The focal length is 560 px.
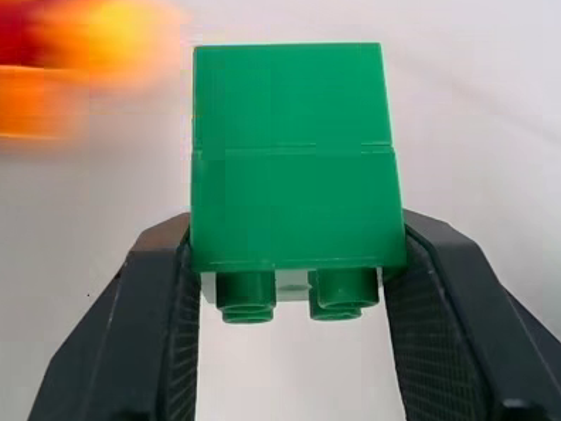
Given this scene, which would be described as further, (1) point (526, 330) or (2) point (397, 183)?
(2) point (397, 183)

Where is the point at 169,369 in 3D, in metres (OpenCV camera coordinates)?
(-0.013, 0.018, 0.063)

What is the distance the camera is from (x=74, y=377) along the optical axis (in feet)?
0.202

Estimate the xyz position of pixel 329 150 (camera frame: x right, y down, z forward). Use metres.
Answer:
(0.008, -0.010, 0.089)

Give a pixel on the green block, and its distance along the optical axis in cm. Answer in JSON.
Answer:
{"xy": [296, 176], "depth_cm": 8.7}

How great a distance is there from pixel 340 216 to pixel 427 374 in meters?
0.025

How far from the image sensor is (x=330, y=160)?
0.289ft

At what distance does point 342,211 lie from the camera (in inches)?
3.38

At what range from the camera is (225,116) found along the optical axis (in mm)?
90

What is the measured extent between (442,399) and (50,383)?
0.152ft

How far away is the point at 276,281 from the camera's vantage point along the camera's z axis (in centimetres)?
9.0

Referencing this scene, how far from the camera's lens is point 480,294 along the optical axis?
69mm

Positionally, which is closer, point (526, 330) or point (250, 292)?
point (526, 330)

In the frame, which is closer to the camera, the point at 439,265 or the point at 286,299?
the point at 439,265

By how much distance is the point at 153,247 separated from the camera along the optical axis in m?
0.079

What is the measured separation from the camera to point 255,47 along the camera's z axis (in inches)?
3.69

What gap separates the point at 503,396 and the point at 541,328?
0.46 inches

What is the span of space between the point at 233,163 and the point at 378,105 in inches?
1.02
